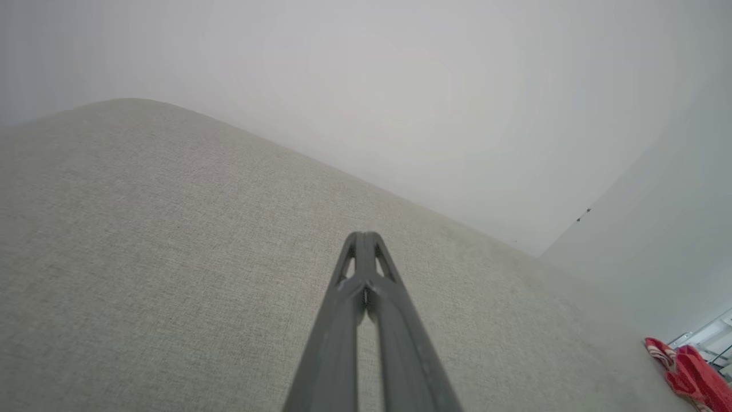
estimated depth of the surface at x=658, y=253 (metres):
0.83
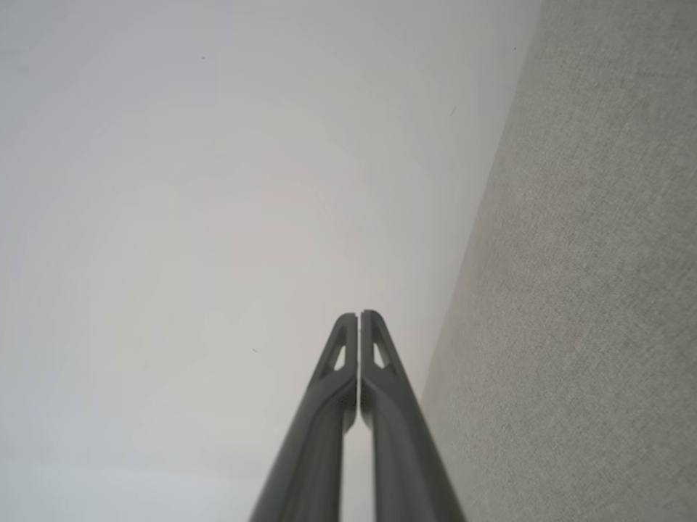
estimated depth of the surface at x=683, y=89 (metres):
0.15
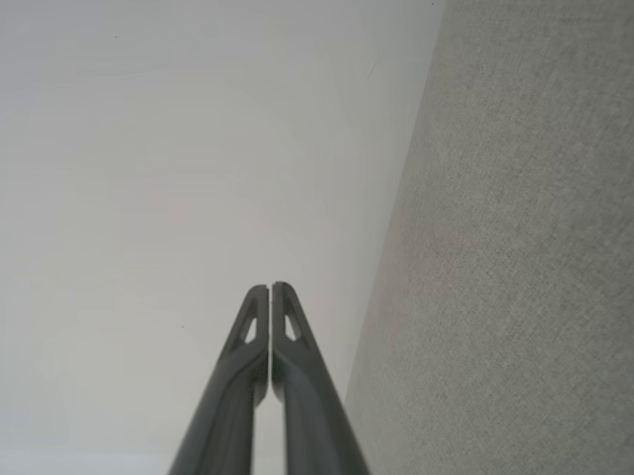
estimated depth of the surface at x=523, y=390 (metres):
0.20
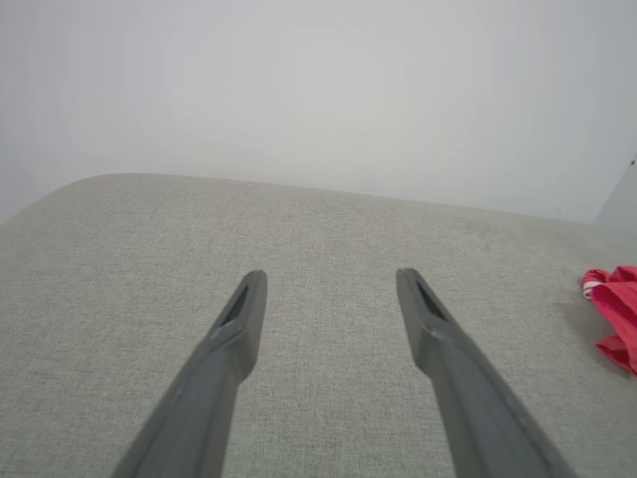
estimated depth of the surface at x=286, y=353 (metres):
0.23
